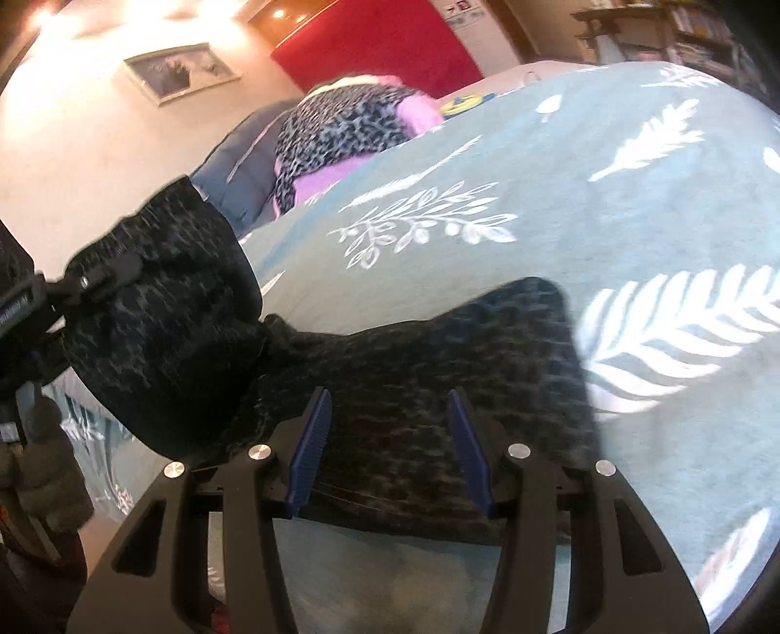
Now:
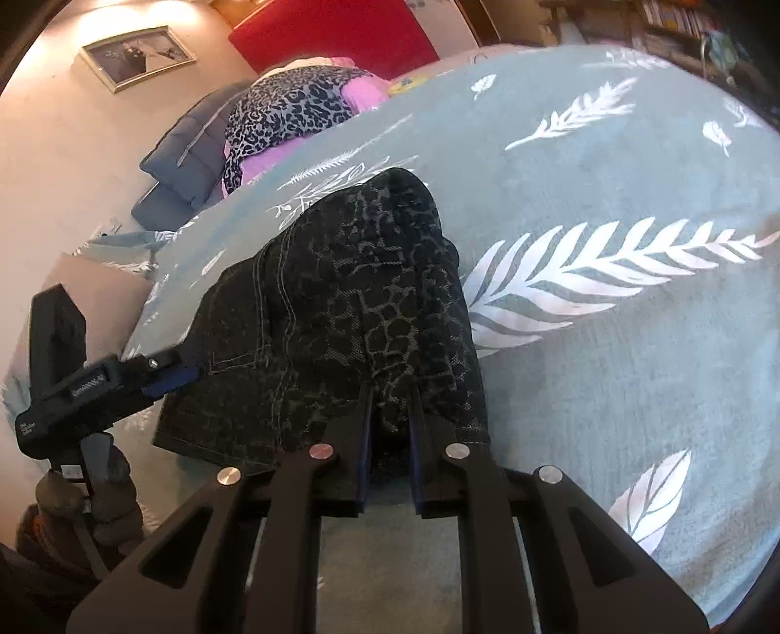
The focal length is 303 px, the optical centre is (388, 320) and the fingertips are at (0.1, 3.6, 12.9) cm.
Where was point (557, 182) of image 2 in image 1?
[650, 221]
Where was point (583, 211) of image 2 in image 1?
[680, 258]
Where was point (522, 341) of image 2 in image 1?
[639, 406]
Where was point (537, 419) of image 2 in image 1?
[655, 488]
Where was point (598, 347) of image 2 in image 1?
[707, 414]
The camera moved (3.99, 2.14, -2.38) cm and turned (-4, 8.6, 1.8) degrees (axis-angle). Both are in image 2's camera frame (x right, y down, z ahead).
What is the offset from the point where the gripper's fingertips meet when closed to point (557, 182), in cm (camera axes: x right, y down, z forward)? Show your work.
Same point in image 1: (650, 221)
Lens distortion: too large to triangulate
Estimated depth ≈ 21.9 cm
Right of the camera ≈ 15.2 cm
Down from the camera ≈ -12.4 cm
Offset = (right, down, depth) − fingertips = (15.2, -12.4, 21.9) − (0.1, 3.6, 12.9) = (15.1, -16.0, 9.0) cm
Between the fingers? no
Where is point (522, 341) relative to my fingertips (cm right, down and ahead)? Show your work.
Same point in image 1: (639, 406)
Lens distortion: too large to triangulate
Estimated depth ≈ 15.9 cm
Right of the camera ≈ 7.6 cm
Down from the camera ≈ 1.2 cm
Offset = (right, down, depth) − fingertips = (7.6, 1.2, 15.9) − (0.1, 3.6, 12.9) = (7.5, -2.4, 3.0) cm
Between the fingers? no
